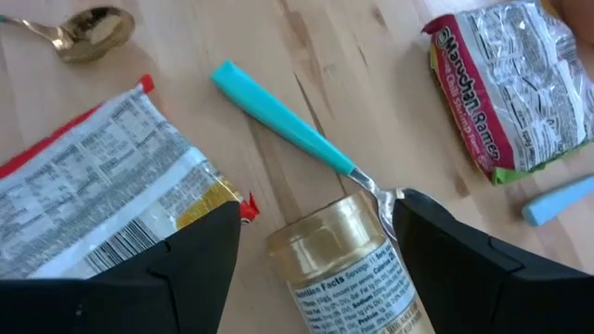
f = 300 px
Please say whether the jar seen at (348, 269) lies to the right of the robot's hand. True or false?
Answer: true
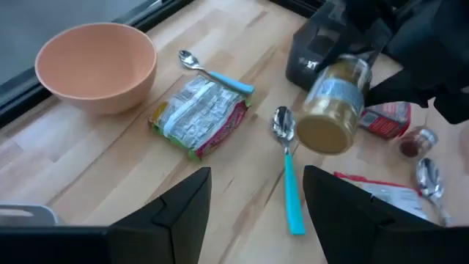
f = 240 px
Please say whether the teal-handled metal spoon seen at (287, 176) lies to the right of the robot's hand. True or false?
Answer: true
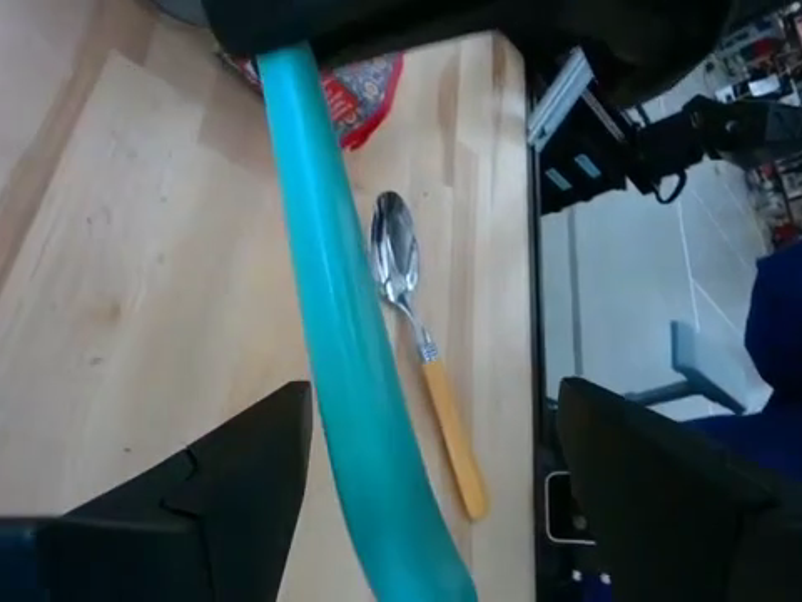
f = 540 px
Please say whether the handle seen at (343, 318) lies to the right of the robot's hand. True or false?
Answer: false
